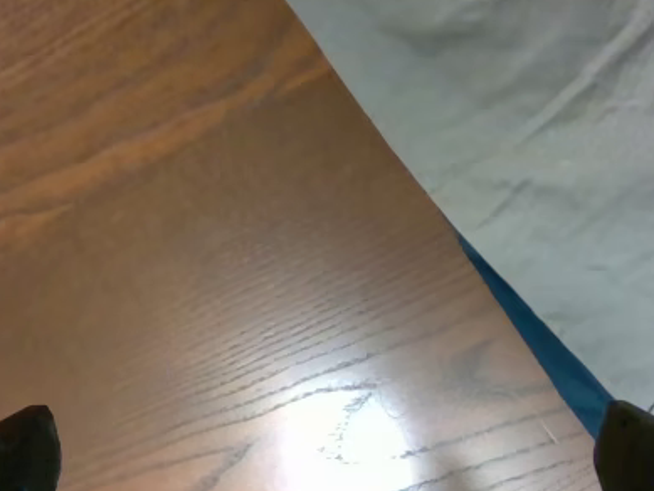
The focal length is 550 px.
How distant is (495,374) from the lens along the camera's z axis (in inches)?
12.91

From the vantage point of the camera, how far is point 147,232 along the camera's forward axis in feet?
1.078

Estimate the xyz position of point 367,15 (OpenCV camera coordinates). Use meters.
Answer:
(0.021, -0.122, 0.289)

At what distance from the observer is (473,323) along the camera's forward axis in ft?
1.063

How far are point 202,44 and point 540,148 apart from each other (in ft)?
0.649

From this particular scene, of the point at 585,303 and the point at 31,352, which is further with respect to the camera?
the point at 31,352

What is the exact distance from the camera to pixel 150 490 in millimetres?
355

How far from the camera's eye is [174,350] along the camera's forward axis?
339 millimetres

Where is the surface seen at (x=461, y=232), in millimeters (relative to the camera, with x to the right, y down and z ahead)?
(77, -7, 315)

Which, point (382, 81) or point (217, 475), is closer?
point (382, 81)

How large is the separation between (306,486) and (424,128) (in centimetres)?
23.4

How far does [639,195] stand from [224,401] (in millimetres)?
272

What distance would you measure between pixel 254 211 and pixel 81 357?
0.148 m

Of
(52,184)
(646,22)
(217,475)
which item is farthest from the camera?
(217,475)

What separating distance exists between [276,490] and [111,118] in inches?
9.93

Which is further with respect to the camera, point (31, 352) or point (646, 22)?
point (31, 352)

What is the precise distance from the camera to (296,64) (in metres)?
0.307

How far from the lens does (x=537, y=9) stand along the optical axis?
285 mm

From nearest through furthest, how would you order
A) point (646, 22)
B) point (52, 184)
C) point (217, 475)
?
1. point (646, 22)
2. point (52, 184)
3. point (217, 475)

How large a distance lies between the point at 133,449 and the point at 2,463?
297 mm

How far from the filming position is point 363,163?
0.314m

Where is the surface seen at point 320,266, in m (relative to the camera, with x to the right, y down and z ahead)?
(-0.004, 0.012, 0.325)

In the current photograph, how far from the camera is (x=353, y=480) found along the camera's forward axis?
345mm
